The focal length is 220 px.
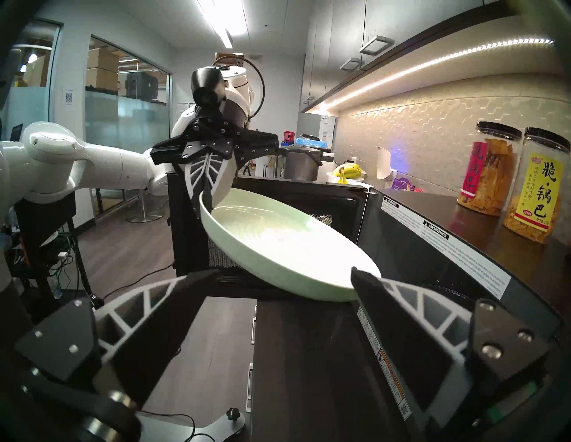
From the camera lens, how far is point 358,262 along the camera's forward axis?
228 millimetres

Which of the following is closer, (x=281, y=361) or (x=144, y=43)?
(x=281, y=361)

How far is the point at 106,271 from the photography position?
5.886 ft

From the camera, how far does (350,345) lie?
430mm

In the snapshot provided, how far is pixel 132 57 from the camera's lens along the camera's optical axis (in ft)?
9.66

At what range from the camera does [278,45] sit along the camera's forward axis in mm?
3933

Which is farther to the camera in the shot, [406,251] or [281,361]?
[406,251]

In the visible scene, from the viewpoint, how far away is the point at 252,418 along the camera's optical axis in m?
0.29

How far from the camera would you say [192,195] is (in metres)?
0.19

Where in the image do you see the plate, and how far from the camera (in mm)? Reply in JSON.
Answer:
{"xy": [279, 244], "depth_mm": 223}

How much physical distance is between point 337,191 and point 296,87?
193.86 inches

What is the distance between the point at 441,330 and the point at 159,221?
11.340ft

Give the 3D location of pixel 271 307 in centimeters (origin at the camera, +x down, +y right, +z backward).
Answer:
(22.3, -2.6, -51.8)

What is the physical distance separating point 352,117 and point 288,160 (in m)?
0.65

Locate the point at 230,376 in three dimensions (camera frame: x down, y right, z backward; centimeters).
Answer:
(88.7, -28.5, -109.2)

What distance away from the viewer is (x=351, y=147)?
157.7 cm

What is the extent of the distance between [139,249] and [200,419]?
192.6 cm

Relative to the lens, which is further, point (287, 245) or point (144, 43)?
point (144, 43)
